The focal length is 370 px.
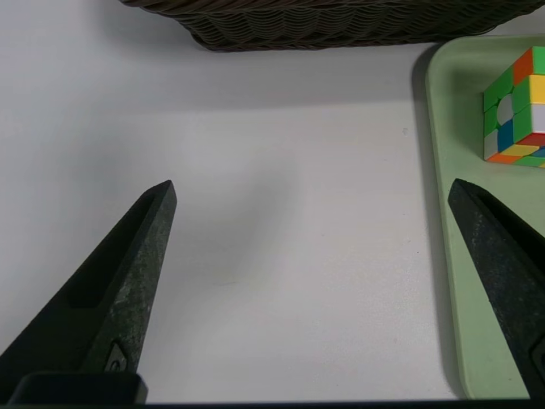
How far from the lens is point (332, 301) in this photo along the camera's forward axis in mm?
248

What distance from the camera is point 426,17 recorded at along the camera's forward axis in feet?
0.776

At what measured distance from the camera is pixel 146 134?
280 mm

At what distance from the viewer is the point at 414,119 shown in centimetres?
26.9

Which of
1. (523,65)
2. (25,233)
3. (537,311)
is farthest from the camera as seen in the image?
(25,233)

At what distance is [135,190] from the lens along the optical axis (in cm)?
27.1

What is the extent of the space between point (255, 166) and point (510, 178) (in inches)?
7.21

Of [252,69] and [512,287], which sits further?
[252,69]

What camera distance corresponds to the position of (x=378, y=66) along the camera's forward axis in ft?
0.916

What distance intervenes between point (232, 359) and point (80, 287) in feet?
0.612

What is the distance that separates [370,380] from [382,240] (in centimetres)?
9.3

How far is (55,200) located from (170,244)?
0.095 m

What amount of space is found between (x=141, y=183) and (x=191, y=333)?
113 millimetres

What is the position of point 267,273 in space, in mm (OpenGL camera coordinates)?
(-4, -48, -254)

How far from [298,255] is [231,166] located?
0.081 metres

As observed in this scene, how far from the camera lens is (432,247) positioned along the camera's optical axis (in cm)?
25.1

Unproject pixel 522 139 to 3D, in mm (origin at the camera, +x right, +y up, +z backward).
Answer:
(150, 39, -215)

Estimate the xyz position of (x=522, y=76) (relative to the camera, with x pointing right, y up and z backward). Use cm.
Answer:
(15.4, 7.9, -21.8)

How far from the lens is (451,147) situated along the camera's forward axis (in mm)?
262

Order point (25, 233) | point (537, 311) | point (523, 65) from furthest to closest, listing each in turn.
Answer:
point (25, 233), point (523, 65), point (537, 311)

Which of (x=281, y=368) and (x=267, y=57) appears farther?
(x=267, y=57)

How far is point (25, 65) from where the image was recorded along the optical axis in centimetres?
29.9
